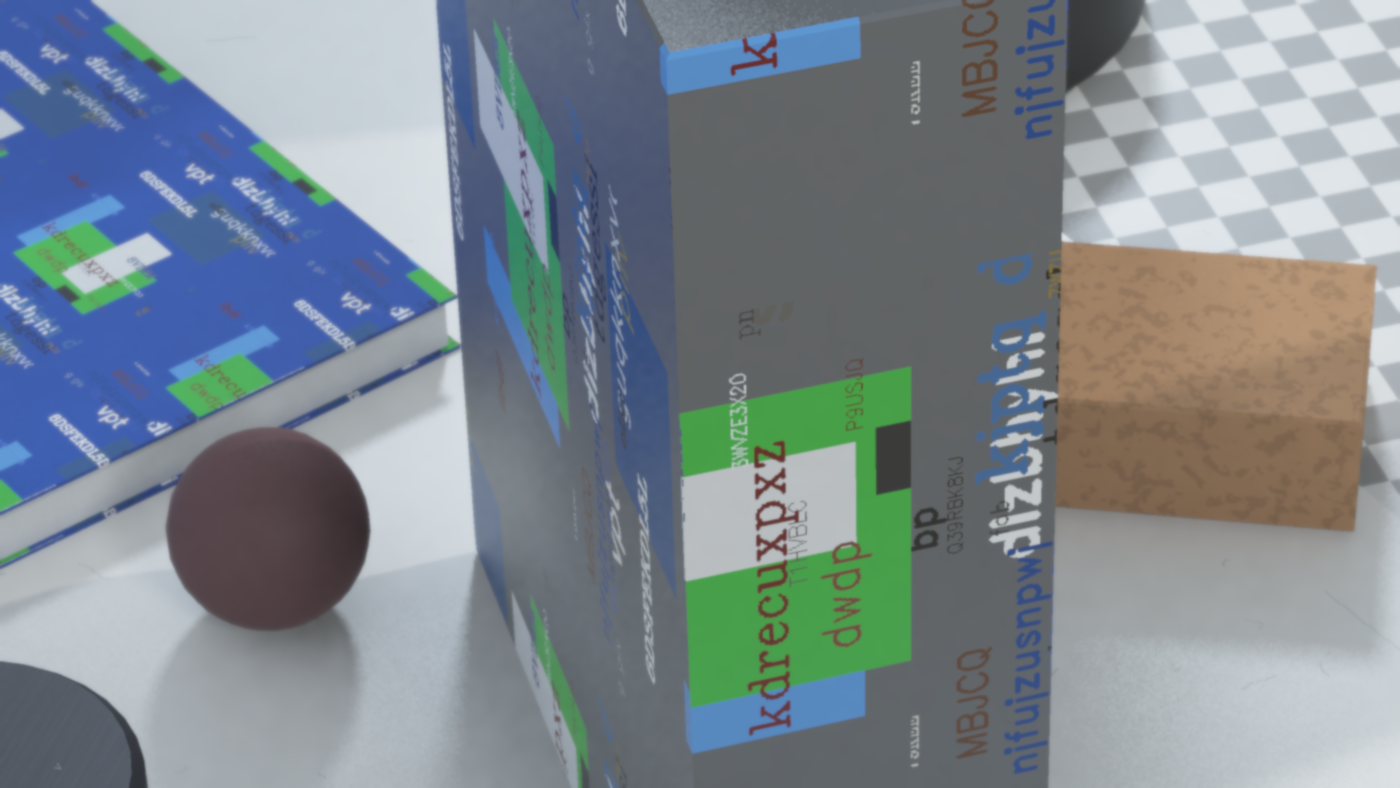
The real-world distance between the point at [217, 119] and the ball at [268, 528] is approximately 17 cm.
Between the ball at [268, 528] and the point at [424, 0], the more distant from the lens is the point at [424, 0].
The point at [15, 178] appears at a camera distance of 104 cm.
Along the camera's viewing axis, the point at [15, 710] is 75 cm out.
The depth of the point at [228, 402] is 98 cm.
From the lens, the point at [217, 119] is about 106 cm away.
